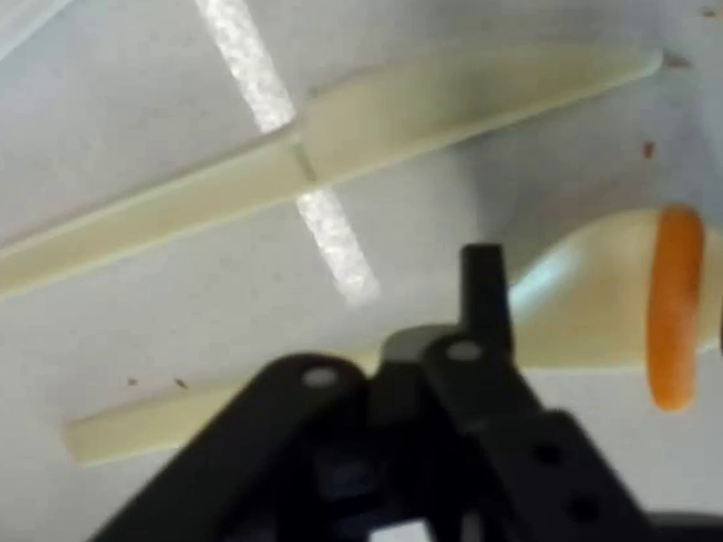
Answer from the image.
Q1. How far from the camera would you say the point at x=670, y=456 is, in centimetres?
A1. 20.2

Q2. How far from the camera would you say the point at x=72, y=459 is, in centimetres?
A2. 21.4

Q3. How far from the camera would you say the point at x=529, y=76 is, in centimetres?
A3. 16.0

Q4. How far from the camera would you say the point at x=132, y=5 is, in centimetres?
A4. 16.0

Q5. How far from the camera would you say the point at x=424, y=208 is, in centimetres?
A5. 17.6

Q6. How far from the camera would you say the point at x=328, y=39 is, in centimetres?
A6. 16.1

